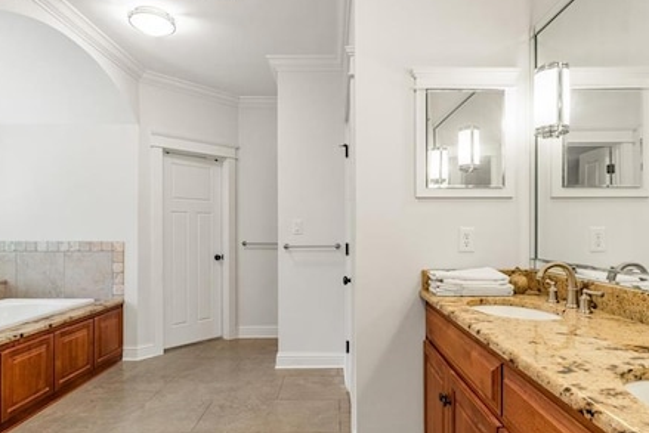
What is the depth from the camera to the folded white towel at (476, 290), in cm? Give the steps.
Opposite edges: (428, 289), (513, 290)
True span across the line of sight ≈ 38.3 cm
Apparent span = √((513 − 428)² + (290 − 289)²) = 85 px
Focal length ≈ 370 px
Distance = focal length × true span / apparent span = 370 × 38.3 / 85 = 166.7 cm
